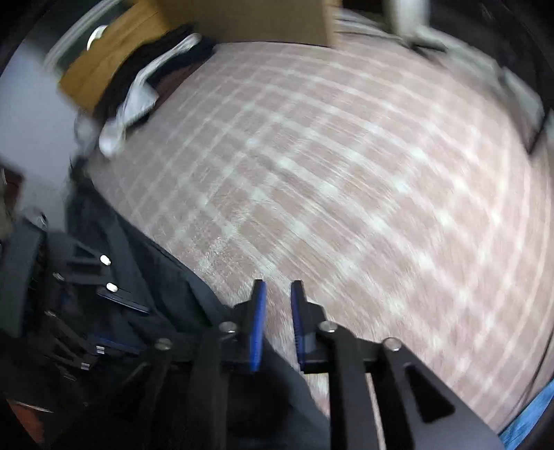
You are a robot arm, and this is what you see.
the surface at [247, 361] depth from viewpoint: 2.3 in
